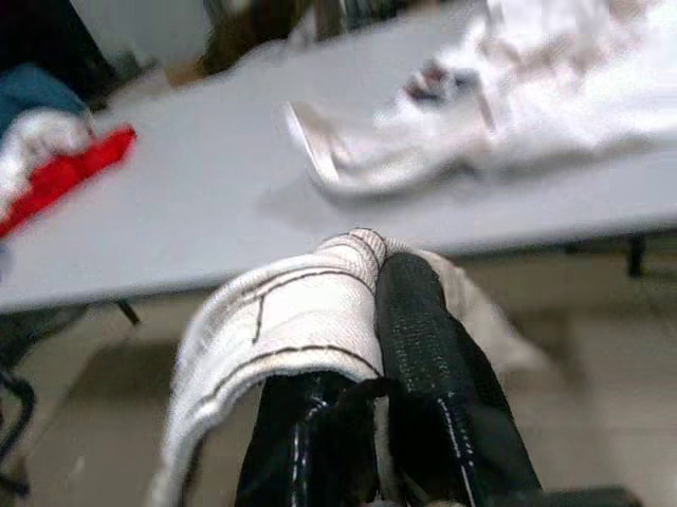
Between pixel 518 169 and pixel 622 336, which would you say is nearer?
pixel 518 169

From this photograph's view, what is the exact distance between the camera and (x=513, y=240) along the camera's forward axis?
249 mm

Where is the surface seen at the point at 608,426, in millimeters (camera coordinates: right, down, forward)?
(500, 337, 812)

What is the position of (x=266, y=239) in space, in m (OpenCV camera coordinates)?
(-0.060, -0.007, 0.328)

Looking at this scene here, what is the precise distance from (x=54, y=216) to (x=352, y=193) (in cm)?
40.6

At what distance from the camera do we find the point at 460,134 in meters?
0.296

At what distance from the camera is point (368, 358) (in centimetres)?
6.2

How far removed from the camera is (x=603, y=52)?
13.11 inches

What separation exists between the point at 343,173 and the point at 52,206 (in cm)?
45.3

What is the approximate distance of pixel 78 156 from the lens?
632mm

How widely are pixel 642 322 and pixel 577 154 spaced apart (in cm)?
84.8

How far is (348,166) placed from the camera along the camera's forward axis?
0.319 meters

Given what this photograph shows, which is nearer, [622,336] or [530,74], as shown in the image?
[530,74]

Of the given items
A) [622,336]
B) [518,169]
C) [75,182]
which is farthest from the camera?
[622,336]

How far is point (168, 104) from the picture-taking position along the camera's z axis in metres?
0.838

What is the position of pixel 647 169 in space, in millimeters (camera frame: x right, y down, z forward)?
(182, -48, 258)

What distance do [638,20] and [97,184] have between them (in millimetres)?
617

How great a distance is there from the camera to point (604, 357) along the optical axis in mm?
896

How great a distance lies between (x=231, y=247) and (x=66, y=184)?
40.3cm

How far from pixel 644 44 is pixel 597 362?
2.466 feet

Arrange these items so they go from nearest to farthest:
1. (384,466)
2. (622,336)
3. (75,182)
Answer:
(384,466), (75,182), (622,336)

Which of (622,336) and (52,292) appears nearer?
(52,292)

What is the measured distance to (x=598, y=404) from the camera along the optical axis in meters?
0.839
